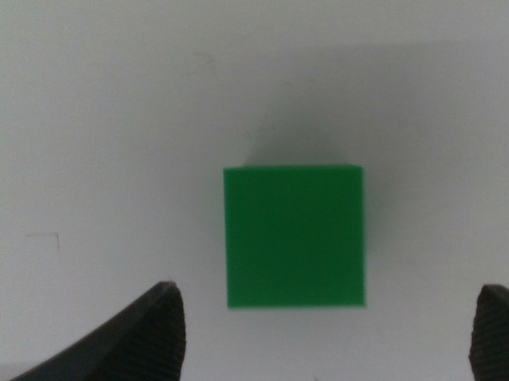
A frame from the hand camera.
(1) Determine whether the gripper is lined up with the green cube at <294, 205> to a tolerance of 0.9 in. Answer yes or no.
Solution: yes
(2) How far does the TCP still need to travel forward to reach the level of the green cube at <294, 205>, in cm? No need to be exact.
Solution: Still 6 cm.
